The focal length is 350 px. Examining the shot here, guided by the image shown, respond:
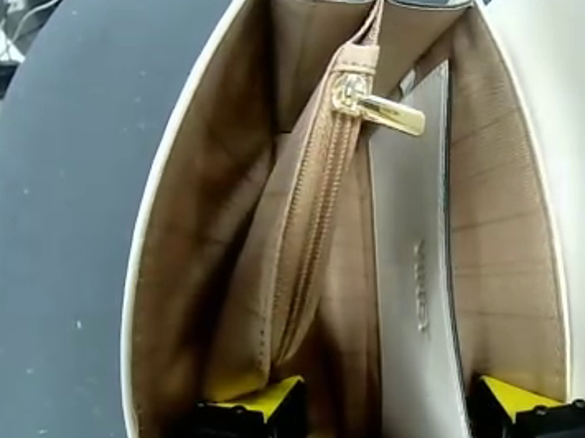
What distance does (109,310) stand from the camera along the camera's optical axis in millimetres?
176

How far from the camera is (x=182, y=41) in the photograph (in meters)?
0.213

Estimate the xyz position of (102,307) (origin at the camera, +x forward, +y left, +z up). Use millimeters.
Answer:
(176, 113, -45)

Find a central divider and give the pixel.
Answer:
(315, 257)

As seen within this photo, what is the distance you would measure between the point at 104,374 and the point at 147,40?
0.214 m

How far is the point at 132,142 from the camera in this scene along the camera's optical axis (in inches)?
7.74

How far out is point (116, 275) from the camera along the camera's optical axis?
180 mm

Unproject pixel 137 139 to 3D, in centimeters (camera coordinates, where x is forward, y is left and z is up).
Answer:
(19.7, 9.8, 4.9)

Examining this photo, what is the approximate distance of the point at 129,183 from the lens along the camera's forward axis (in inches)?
7.53

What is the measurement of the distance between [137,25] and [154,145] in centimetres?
11.1

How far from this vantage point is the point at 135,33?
215 millimetres

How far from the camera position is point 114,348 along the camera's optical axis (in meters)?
0.171

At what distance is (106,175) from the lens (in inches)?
7.57
